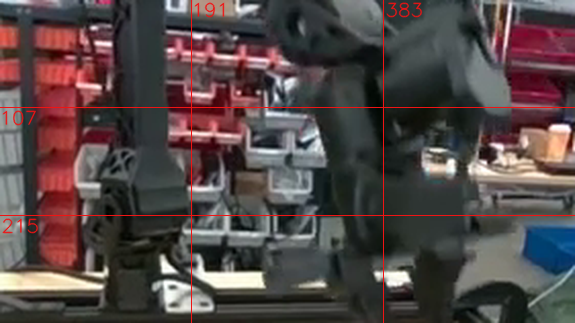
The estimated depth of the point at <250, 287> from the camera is 0.76 m.
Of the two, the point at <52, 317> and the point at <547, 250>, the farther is the point at <547, 250>.
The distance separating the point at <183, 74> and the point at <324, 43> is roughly 1.88 m.
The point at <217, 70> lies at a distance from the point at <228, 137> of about 0.23 m.
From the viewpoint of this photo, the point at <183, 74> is 2.29 m away.
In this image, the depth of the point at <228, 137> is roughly 2.27 m.
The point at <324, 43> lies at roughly 0.46 m from the camera.
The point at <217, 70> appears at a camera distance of 2.29 m.
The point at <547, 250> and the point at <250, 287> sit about 3.12 m from each other.
